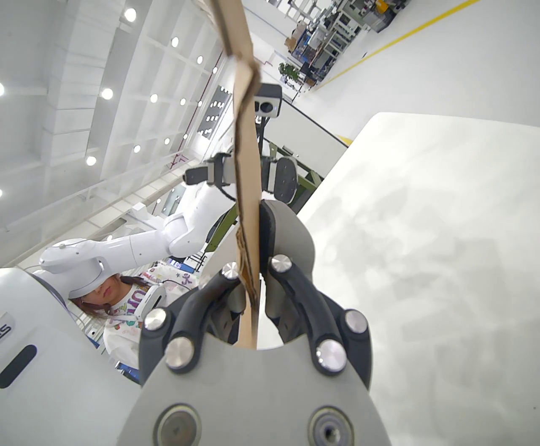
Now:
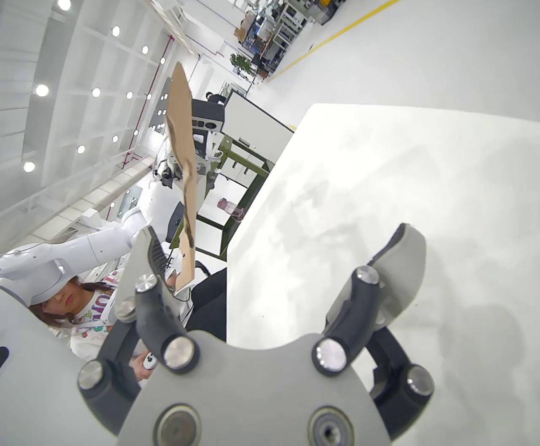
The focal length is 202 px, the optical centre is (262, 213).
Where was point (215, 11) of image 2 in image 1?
[267, 22]
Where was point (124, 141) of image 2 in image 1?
[175, 144]
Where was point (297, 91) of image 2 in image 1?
[345, 100]
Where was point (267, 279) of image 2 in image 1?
hidden
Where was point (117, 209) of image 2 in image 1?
[162, 205]
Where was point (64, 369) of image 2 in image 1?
[89, 374]
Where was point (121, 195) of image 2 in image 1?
[167, 193]
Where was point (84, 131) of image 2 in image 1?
[141, 133]
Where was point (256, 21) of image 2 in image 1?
[307, 30]
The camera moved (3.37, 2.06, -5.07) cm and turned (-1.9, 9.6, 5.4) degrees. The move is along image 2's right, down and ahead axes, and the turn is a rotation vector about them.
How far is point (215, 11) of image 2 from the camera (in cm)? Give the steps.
In image 1: (267, 22)
Lens distortion: too large to triangulate
Depth: about 429.5 cm
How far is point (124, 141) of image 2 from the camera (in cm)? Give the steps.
In image 1: (175, 144)
Lens distortion: small
Corrected for the turn = (175, 144) rotated by (1.9, -9.6, -5.4) degrees = (123, 140)
Disparity in x = 123 - 124 = -1 px, too small to triangulate
Depth: about 622.6 cm
